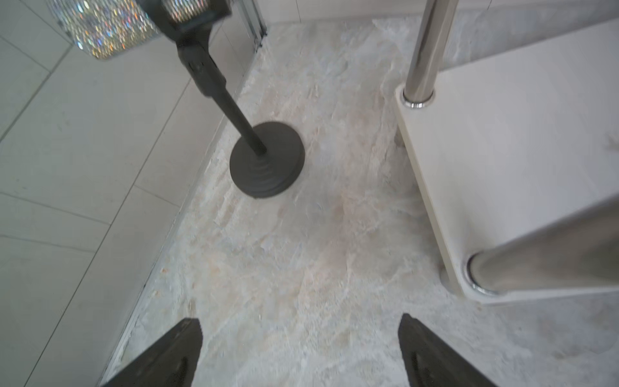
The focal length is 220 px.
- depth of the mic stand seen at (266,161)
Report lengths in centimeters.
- around 29.2 centimeters
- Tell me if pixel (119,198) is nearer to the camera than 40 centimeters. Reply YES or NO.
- YES
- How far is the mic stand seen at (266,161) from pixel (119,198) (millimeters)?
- around 207 millimeters
